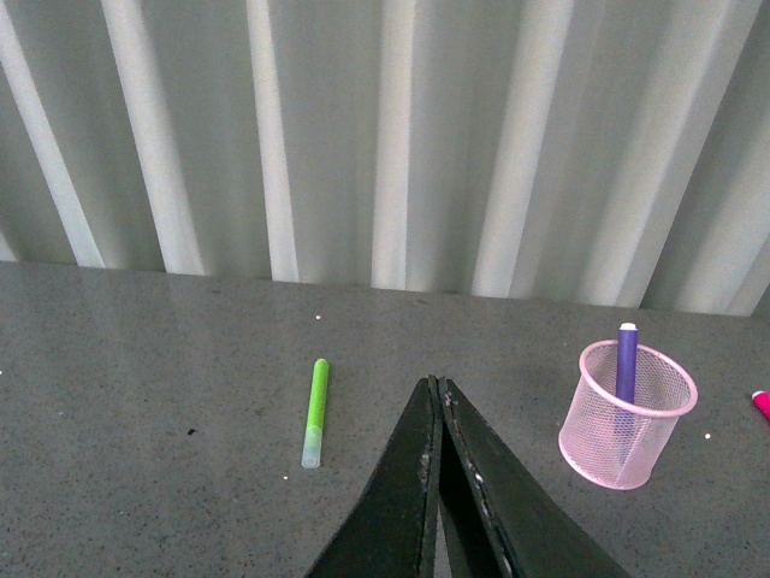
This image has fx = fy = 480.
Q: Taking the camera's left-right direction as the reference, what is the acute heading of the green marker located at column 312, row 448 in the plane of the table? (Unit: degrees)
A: 88°
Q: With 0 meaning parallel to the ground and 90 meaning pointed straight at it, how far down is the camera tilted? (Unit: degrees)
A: 30°
